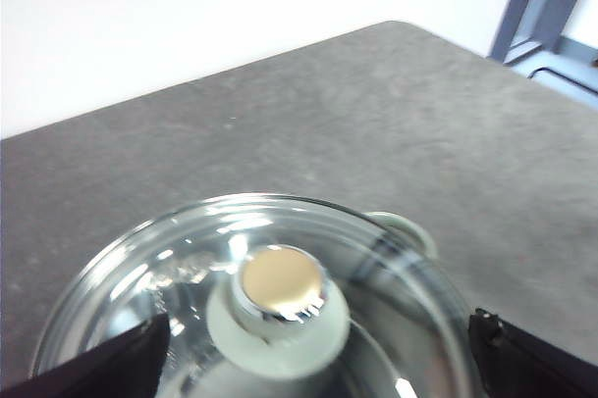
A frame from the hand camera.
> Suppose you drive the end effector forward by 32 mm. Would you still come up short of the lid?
Yes
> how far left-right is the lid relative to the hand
Best guess: 2 mm to the left.
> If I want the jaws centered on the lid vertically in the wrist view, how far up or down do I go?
Jog 62 mm down.
